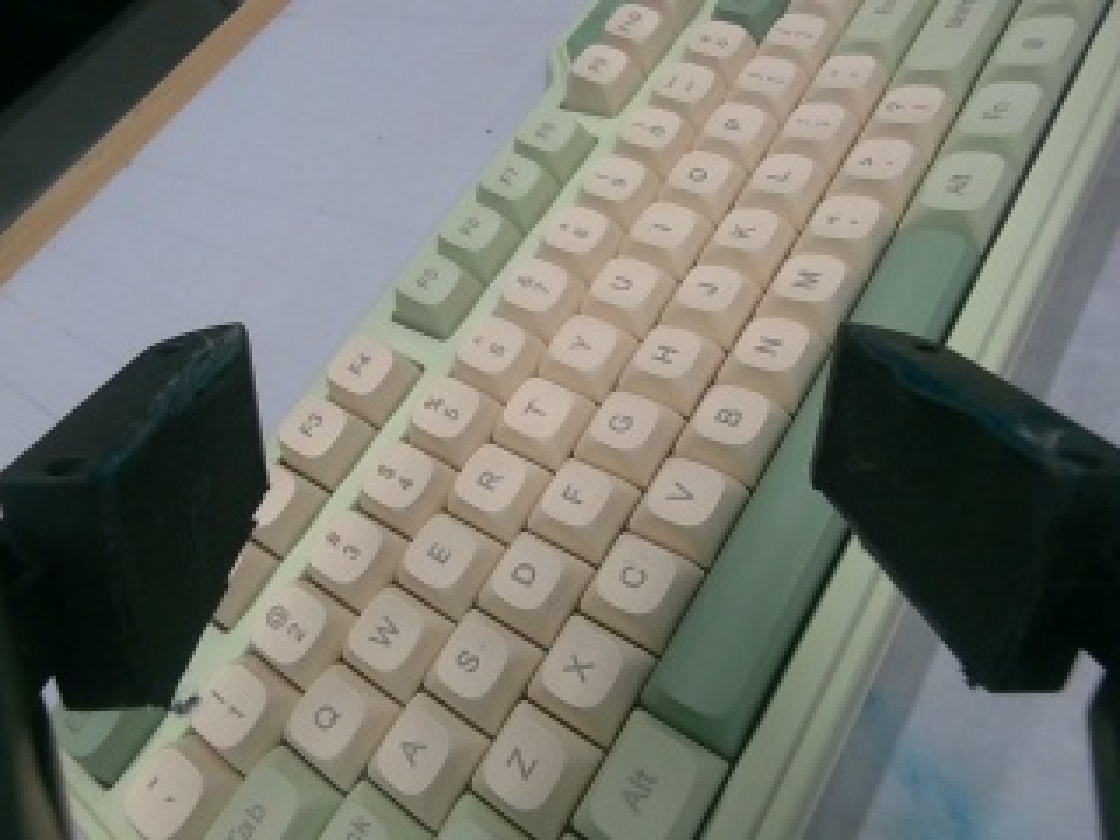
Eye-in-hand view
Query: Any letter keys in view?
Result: yes
